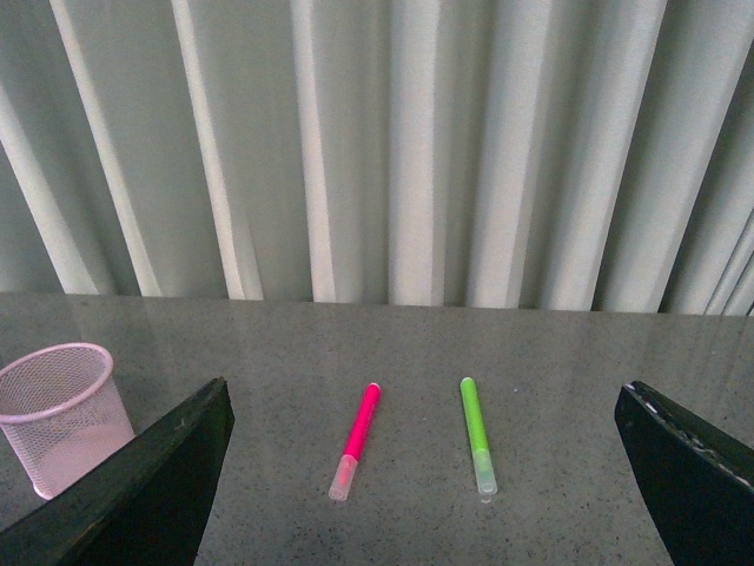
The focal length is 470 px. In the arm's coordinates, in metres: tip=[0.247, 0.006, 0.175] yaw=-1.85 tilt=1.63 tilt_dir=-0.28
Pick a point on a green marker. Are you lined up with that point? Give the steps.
Green marker: at (477, 436)
Going straight down, the gripper lands: below the picture
Error right in the picture ≈ 0.075 m
Error up in the picture ≈ 0.241 m
Picture right, in the arm's axes = (cos(yaw), sin(yaw)) = (cos(-1.85), sin(-1.85)) = (-0.276, -0.961)
Picture up, in the arm's axes = (-sin(yaw), cos(yaw)) = (0.961, -0.276)
Move = error right × picture right + error up × picture up = 0.075 × (-0.276, -0.961) + 0.241 × (0.961, -0.276) = (0.211, -0.139) m
New position = tip + move = (0.247, 0.006) + (0.211, -0.139) = (0.458, -0.133) m
Distance to move = √(0.211² + (-0.139)²) = 0.253 m
Lined up (within 0.02 m)? 0.253 ≥ 0.02, so no
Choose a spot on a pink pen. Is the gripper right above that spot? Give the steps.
Pink pen: at (357, 439)
Going straight down, the gripper lands: below the picture
Error right in the picture ≈ -0.033 m
Error up in the picture ≈ 0.240 m
Picture right, in the arm's axes = (cos(yaw), sin(yaw)) = (cos(-1.85), sin(-1.85)) = (-0.276, -0.961)
Picture up, in the arm's axes = (-sin(yaw), cos(yaw)) = (0.961, -0.276)
Move = error right × picture right + error up × picture up = -0.033 × (-0.276, -0.961) + 0.240 × (0.961, -0.276) = (0.240, -0.035) m
New position = tip + move = (0.247, 0.006) + (0.240, -0.035) = (0.487, -0.029) m
Distance to move = √(0.240² + (-0.035)²) = 0.243 m
Lined up (within 0.02 m)? 0.243 ≥ 0.02, so no
